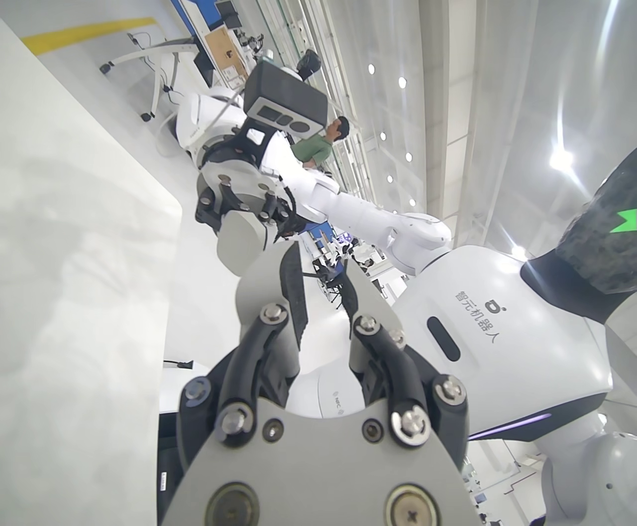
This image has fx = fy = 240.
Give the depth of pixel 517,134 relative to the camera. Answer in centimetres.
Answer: Around 326.9 centimetres.
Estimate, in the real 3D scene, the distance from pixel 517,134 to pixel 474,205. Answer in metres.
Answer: Around 1.754 metres.
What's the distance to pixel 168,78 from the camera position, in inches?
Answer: Around 92.1 inches.
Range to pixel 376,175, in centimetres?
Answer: Around 641.7 centimetres.
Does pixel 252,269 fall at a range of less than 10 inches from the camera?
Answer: Yep.
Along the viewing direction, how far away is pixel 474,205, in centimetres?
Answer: Around 485.2 centimetres.
